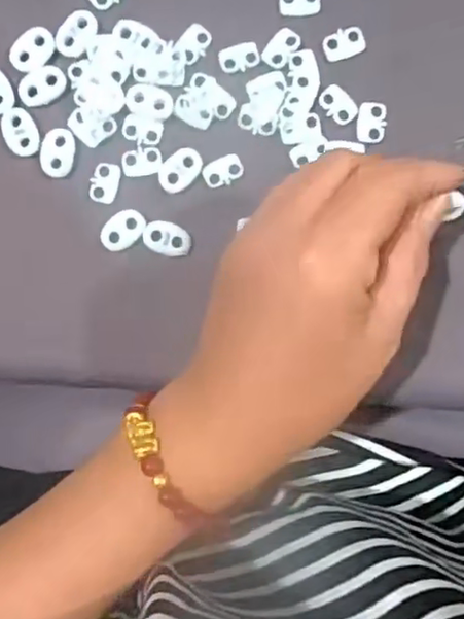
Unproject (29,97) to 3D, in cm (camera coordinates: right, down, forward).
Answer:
(-9.4, -9.8, 30.2)

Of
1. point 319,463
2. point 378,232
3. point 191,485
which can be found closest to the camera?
point 378,232

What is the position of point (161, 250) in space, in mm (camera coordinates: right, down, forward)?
(-33, -28, 311)

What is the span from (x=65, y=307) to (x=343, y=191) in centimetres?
14.6

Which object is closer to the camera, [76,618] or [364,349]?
[364,349]

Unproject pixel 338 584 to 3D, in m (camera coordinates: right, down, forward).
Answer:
(0.046, 0.119, 0.297)

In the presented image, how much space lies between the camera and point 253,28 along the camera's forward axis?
0.30 meters

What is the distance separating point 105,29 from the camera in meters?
0.30

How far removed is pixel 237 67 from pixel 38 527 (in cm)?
22.7

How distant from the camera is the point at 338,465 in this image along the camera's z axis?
1.256 ft

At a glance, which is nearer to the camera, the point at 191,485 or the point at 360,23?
the point at 191,485

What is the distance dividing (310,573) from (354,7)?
0.26 m

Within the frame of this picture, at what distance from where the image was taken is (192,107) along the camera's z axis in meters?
0.31

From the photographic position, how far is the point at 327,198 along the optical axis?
0.24m

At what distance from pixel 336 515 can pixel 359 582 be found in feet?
0.12

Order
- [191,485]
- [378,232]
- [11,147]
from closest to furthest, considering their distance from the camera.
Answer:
1. [378,232]
2. [191,485]
3. [11,147]

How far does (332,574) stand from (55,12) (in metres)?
0.28

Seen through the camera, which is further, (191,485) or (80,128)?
(80,128)

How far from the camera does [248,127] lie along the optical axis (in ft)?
1.01

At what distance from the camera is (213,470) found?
0.854 feet

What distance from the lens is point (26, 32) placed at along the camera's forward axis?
0.970 feet

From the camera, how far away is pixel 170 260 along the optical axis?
1.024 ft

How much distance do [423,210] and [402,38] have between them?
0.10m
